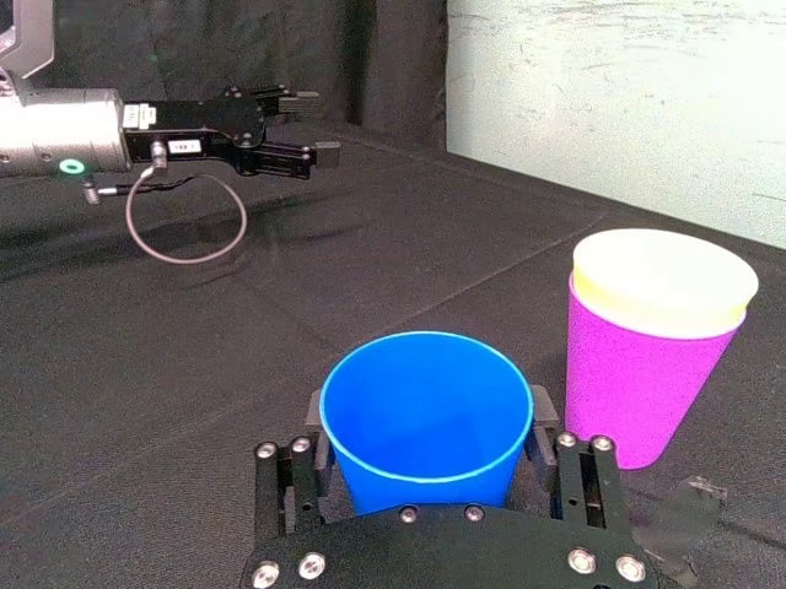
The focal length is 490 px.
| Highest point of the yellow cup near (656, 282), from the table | 9.5 cm |
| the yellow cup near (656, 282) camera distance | 17.0 cm |
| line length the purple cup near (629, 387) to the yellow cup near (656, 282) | 4.1 cm |
